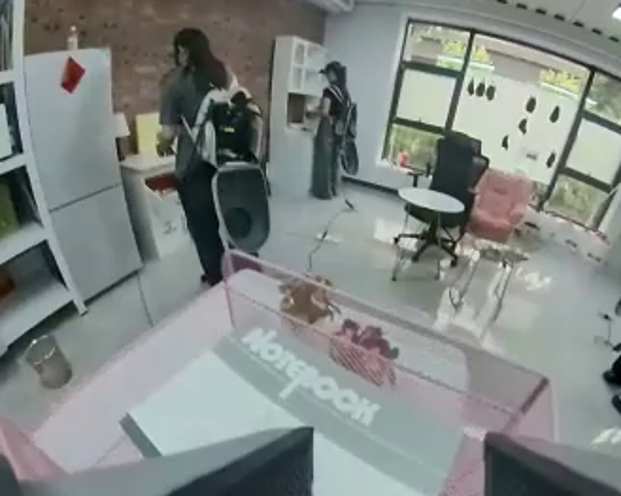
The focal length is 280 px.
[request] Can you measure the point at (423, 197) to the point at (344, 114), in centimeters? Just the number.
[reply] 181.8
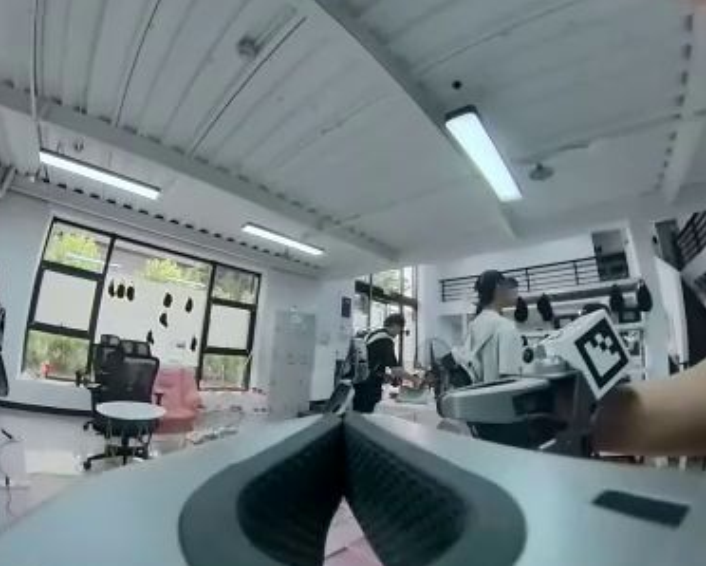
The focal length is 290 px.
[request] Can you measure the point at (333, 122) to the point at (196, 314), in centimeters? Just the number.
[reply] 374.9
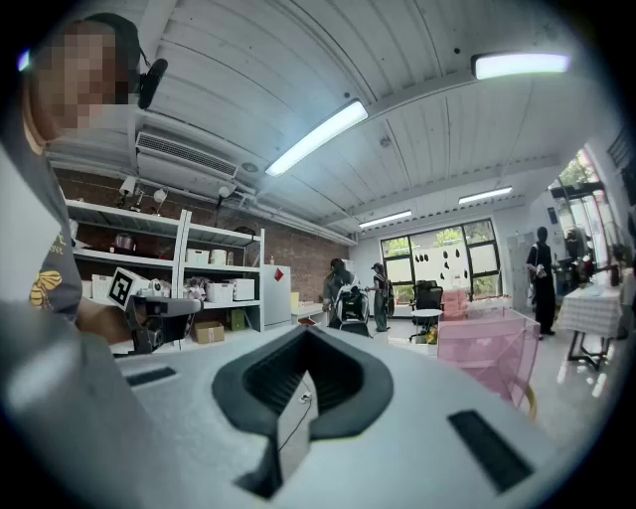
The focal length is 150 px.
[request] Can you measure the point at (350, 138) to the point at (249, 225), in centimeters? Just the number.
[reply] 213.5
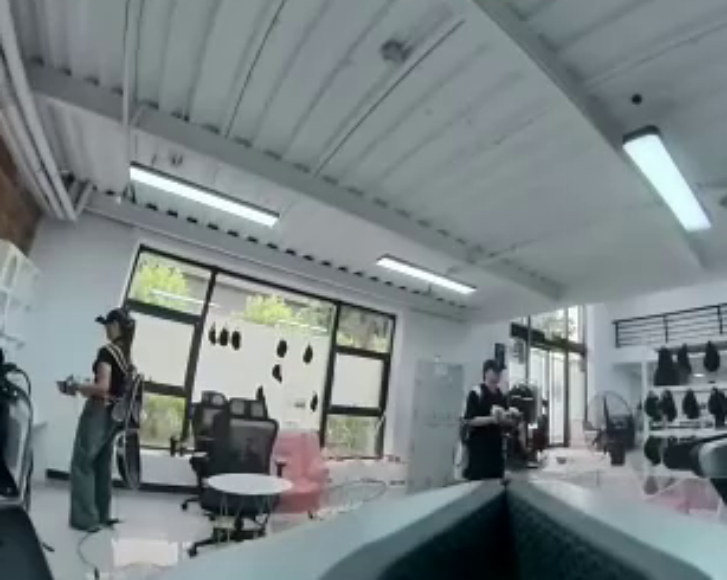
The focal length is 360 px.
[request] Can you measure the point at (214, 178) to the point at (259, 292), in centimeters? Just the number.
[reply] 183.6
